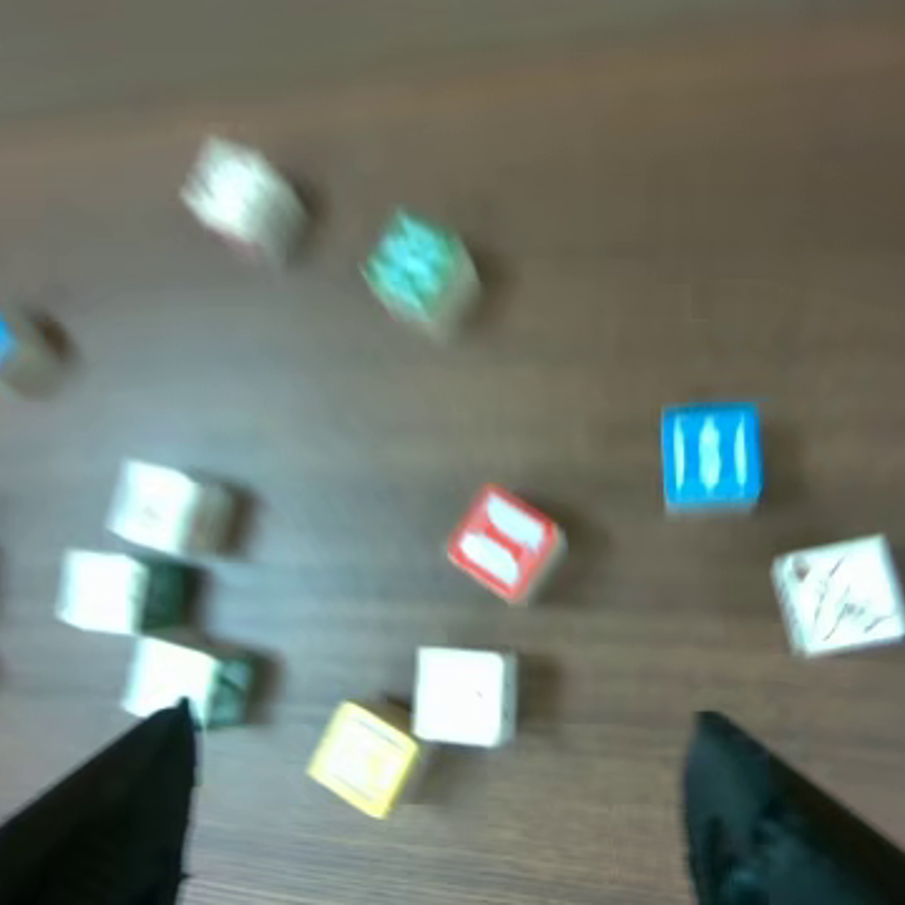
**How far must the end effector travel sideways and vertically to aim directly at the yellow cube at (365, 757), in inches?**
left: 1.0 in; down: 5.6 in

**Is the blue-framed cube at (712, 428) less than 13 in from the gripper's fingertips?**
yes

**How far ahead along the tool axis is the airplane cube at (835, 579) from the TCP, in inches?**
about 5.7 in

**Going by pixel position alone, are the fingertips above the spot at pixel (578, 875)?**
yes

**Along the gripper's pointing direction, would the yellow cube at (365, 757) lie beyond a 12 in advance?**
no

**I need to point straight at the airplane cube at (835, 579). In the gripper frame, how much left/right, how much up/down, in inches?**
right: 4.9 in; down: 2.8 in

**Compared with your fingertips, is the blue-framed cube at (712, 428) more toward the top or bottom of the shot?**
top

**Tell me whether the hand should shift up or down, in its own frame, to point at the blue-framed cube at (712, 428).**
down

